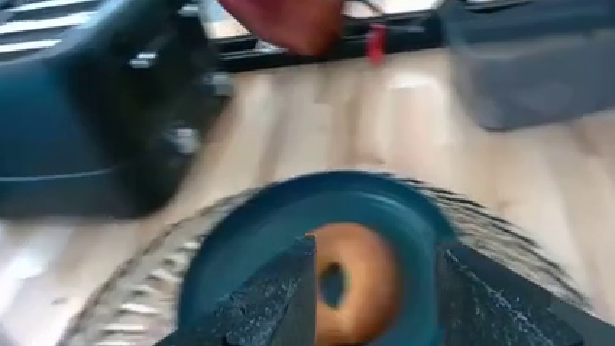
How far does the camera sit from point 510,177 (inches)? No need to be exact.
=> About 15 in.
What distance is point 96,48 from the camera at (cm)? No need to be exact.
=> About 38 cm.
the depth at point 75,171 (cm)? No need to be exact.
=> About 43 cm.
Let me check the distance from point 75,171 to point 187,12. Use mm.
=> About 198 mm.
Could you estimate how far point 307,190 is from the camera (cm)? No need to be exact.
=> About 39 cm.
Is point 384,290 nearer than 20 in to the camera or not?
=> Yes.
